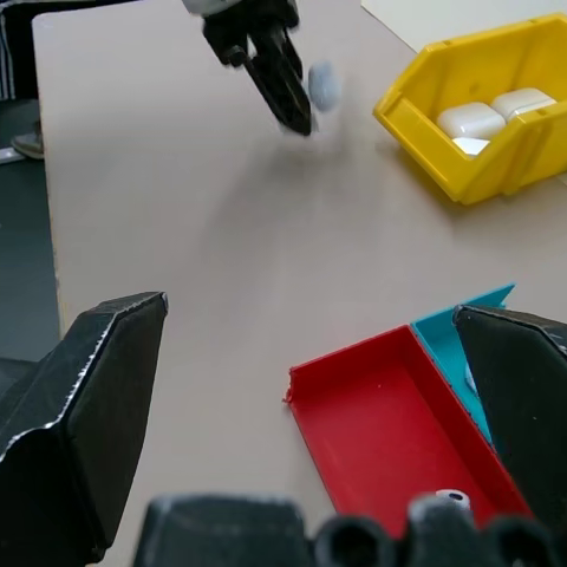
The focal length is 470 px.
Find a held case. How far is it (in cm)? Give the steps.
Pixel: (323, 86)
Endpoints: (324, 62), (324, 112)
Span in pixels = 112 - 62 = 50 px
True span ≈ 3.7 cm
Depth = focal length · true span / span in pixels = 470 · 3.7 / 50 = 34.8 cm
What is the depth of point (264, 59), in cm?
31.8
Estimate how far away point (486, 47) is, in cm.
36.5
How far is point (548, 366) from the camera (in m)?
0.071
